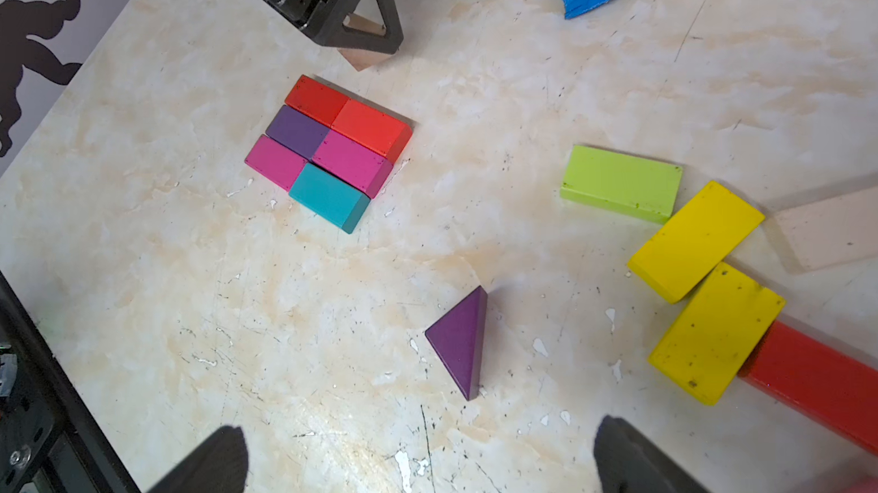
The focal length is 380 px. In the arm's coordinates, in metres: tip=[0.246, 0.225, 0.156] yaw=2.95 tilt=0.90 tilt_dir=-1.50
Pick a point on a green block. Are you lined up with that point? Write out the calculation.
Green block: pixel (615, 181)
Where the gripper would land if it went straight down: (498, 417)
Error right in the picture ≈ 0.081 m
Error up in the picture ≈ 0.121 m
Picture right, in the arm's axes = (cos(yaw), sin(yaw)) = (cos(2.95), sin(2.95)) = (-0.982, 0.190)
Picture up, in the arm's axes = (-sin(yaw), cos(yaw)) = (-0.190, -0.982)
Move = error right · picture right + error up · picture up = 0.081 · (-0.982, 0.190) + 0.121 · (-0.190, -0.982) = (-0.103, -0.103) m
New position = tip + move = (0.246, 0.225) + (-0.103, -0.103) = (0.143, 0.122) m
Length of the move = √((-0.103)² + (-0.103)²) = 0.146 m
Lined up (within 0.02 m)? 0.146 ≥ 0.02, so no
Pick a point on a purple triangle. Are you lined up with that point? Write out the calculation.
Purple triangle: pixel (457, 334)
Where the gripper would land if it went straight down: (498, 417)
Error right in the picture ≈ -0.016 m
Error up in the picture ≈ 0.041 m
Picture right, in the arm's axes = (cos(yaw), sin(yaw)) = (cos(2.95), sin(2.95)) = (-0.982, 0.190)
Picture up, in the arm's axes = (-sin(yaw), cos(yaw)) = (-0.190, -0.982)
Move = error right · picture right + error up · picture up = -0.016 · (-0.982, 0.190) + 0.041 · (-0.190, -0.982) = (0.008, -0.043) m
New position = tip + move = (0.246, 0.225) + (0.008, -0.043) = (0.254, 0.182) m
Length of the move = √(0.008² + (-0.043)²) = 0.044 m
Lined up (within 0.02 m)? 0.044 ≥ 0.02, so no
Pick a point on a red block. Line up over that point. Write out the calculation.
Red block: pixel (860, 402)
Where the gripper would land if it went straight down: (498, 417)
Error right in the picture ≈ 0.158 m
Error up in the picture ≈ 0.009 m
Picture right, in the arm's axes = (cos(yaw), sin(yaw)) = (cos(2.95), sin(2.95)) = (-0.982, 0.190)
Picture up, in the arm's axes = (-sin(yaw), cos(yaw)) = (-0.190, -0.982)
Move = error right · picture right + error up · picture up = 0.158 · (-0.982, 0.190) + 0.009 · (-0.190, -0.982) = (-0.157, 0.021) m
New position = tip + move = (0.246, 0.225) + (-0.157, 0.021) = (0.089, 0.246) m
Length of the move = √((-0.157)² + 0.021²) = 0.158 m
Lined up already (within 0.02 m)? 0.158 ≥ 0.02, so no
